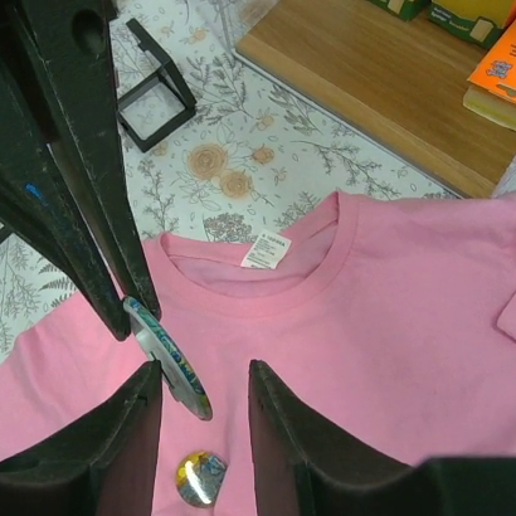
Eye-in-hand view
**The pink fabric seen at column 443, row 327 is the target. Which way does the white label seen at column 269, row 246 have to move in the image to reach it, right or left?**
right

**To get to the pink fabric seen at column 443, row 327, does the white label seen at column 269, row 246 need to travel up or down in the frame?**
down

